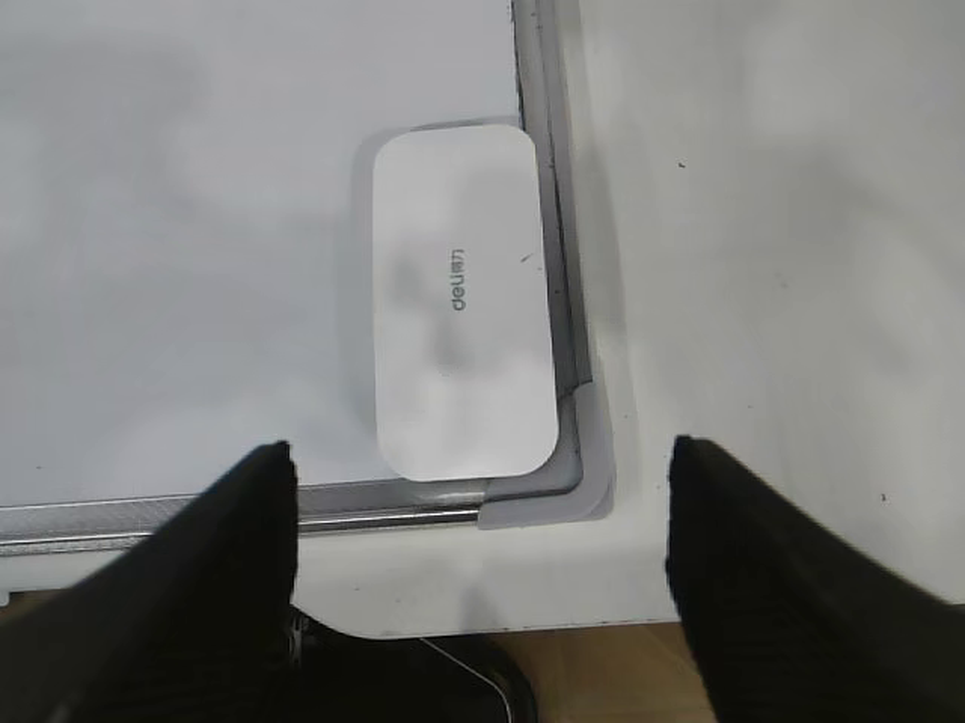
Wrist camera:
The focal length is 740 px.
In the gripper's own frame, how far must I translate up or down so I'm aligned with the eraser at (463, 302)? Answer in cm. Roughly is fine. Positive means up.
-2
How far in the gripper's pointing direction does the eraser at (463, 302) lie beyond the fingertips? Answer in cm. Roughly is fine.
13
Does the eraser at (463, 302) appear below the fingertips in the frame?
no
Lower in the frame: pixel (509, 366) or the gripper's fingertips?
the gripper's fingertips
